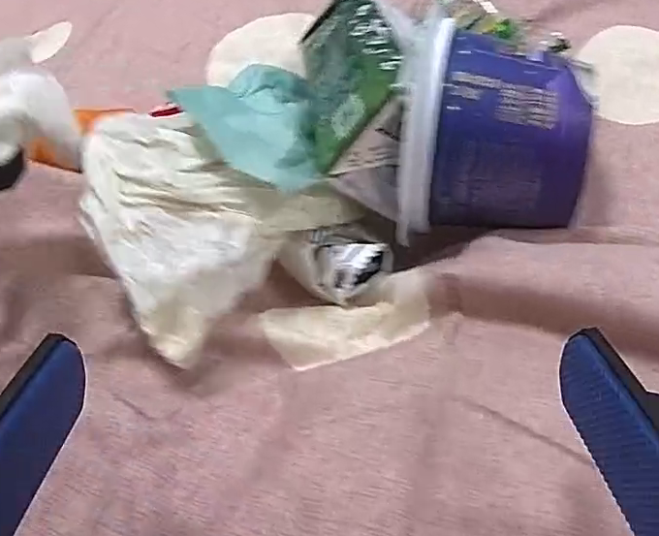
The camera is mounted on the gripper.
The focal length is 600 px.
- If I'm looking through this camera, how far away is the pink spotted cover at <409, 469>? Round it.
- The pink spotted cover at <409, 469> sits about 15 centimeters away.
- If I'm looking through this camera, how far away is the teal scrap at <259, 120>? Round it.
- The teal scrap at <259, 120> sits about 21 centimeters away.
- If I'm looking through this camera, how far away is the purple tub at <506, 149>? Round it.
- The purple tub at <506, 149> sits about 18 centimeters away.
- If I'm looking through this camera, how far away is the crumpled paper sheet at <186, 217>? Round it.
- The crumpled paper sheet at <186, 217> sits about 18 centimeters away.
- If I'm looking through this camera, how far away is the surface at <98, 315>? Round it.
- The surface at <98, 315> sits about 19 centimeters away.
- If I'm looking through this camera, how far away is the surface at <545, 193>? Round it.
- The surface at <545, 193> sits about 19 centimeters away.
